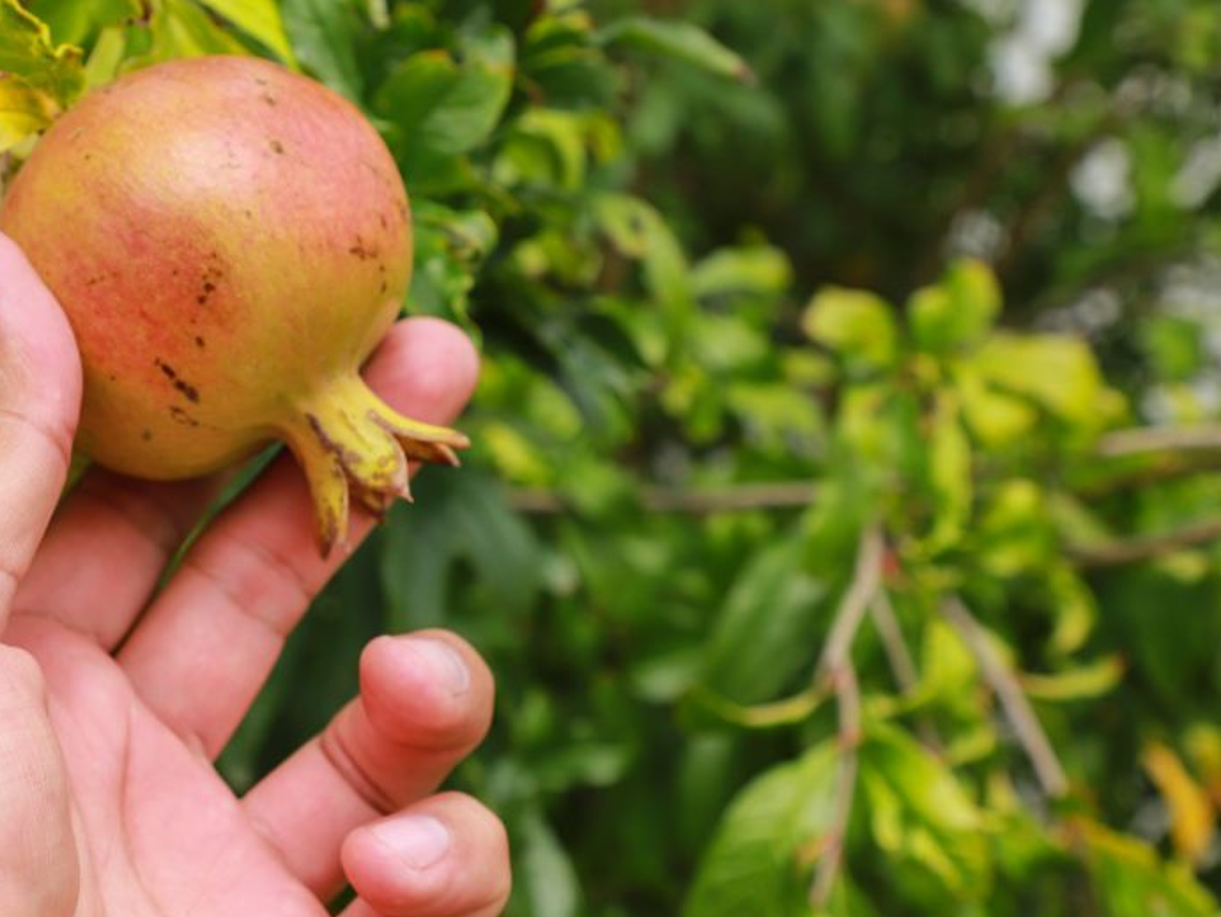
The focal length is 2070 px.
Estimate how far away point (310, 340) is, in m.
0.343
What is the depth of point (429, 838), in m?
0.392
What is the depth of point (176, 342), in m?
0.335
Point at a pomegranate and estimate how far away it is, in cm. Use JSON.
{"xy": [227, 278], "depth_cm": 33.1}
